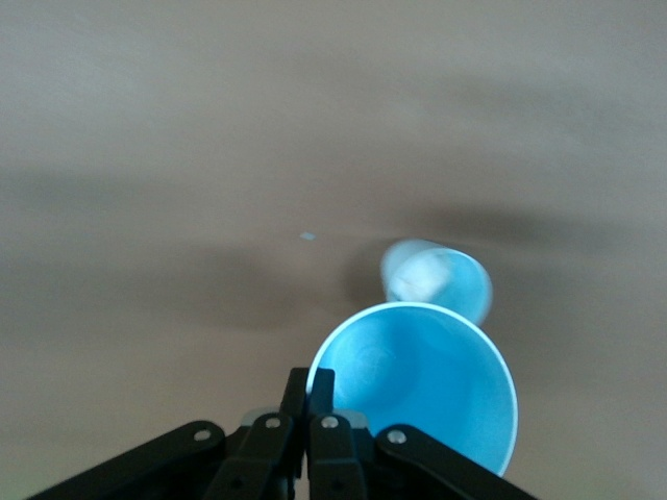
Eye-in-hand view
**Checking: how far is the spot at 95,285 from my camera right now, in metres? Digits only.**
0.364

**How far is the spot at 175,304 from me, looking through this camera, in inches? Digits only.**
14.7

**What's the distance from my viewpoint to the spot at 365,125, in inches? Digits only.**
13.6

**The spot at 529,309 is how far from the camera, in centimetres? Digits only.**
40.1

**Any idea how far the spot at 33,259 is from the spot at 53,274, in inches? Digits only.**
0.8

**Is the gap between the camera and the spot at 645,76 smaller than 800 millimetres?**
yep

